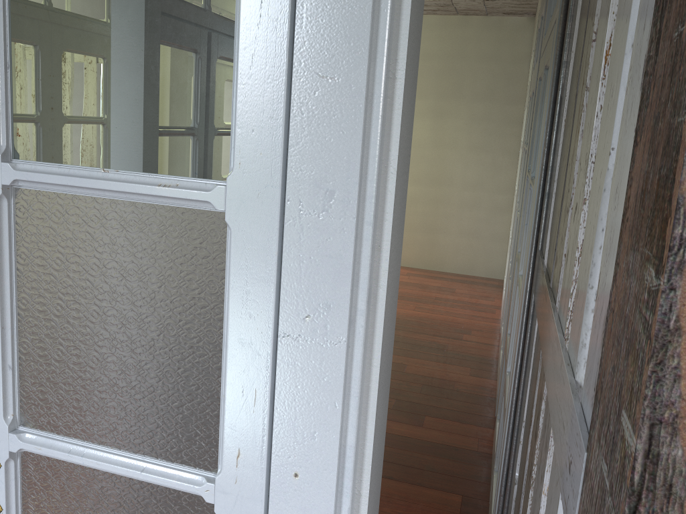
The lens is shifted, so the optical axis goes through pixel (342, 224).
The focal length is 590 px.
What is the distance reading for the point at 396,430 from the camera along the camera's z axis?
338 cm

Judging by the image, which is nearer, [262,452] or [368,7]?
[368,7]

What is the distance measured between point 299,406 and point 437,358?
3.85m

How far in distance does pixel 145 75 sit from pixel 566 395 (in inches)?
27.8

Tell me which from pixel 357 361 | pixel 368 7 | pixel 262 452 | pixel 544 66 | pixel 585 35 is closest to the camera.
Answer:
pixel 368 7

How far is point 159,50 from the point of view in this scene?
79 cm

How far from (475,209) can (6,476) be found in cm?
640

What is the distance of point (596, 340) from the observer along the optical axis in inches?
26.0

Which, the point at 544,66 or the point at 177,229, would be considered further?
the point at 544,66

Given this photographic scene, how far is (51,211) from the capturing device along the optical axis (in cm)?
88

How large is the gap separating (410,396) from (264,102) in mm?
3354

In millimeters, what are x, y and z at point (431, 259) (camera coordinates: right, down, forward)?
(1072, 432, 7217)

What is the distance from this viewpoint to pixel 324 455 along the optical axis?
2.58 ft

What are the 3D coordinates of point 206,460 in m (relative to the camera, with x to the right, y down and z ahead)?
(-0.20, 0.35, 0.87)

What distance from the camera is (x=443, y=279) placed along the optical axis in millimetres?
6830

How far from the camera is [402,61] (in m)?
0.72

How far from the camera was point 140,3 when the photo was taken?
0.79 metres

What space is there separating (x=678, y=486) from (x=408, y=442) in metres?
3.02

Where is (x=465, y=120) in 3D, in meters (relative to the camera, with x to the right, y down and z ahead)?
(1.42, -1.19, 6.87)

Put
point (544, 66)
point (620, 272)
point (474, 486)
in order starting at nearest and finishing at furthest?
1. point (620, 272)
2. point (544, 66)
3. point (474, 486)

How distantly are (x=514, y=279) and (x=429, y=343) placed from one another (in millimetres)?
1905

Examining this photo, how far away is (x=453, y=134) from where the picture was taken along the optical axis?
6.93 meters

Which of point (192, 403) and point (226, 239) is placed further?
point (192, 403)
